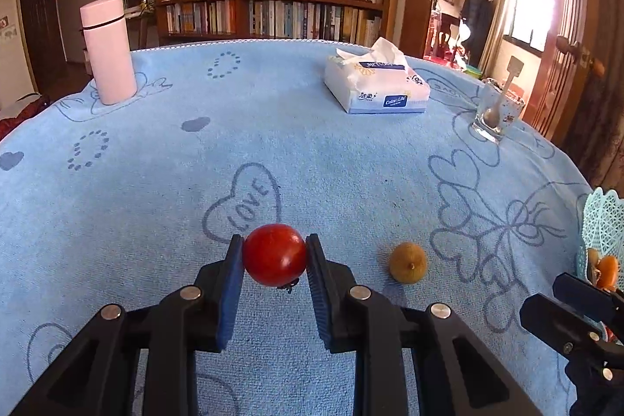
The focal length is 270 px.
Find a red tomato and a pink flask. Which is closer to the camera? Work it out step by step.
Red tomato: pixel (274, 254), depth ≈ 10.7 cm
Pink flask: pixel (107, 56), depth ≈ 29.1 cm
Compare the depths: 10.7 < 29.1
Closer to the camera: red tomato
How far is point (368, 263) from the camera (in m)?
0.167
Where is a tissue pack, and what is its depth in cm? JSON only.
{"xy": [376, 86], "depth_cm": 28.9}
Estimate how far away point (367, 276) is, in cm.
16.0
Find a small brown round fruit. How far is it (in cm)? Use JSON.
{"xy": [408, 262], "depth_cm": 14.5}
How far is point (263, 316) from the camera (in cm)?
14.0
